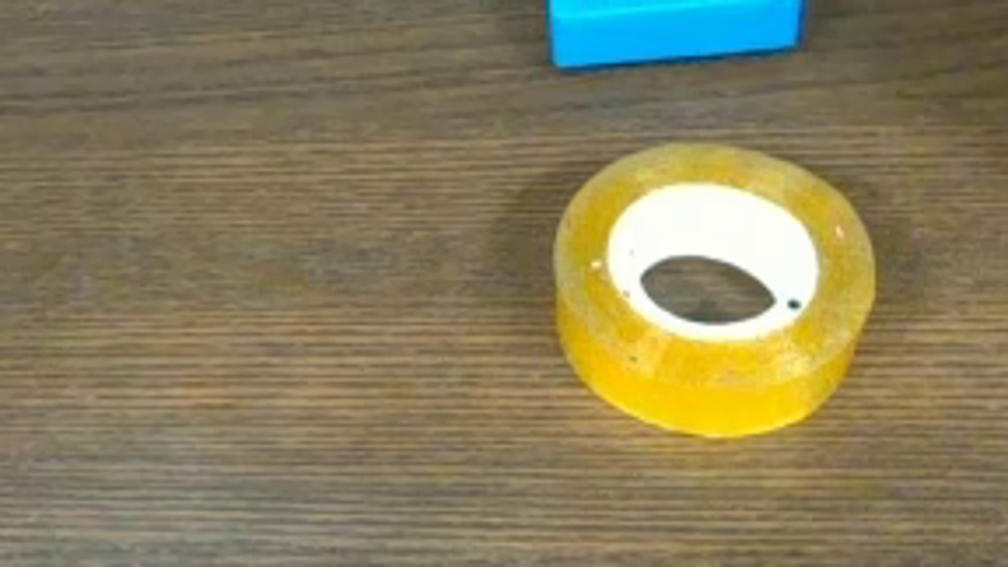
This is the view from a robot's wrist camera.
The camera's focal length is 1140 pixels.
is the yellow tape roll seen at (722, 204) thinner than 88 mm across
yep

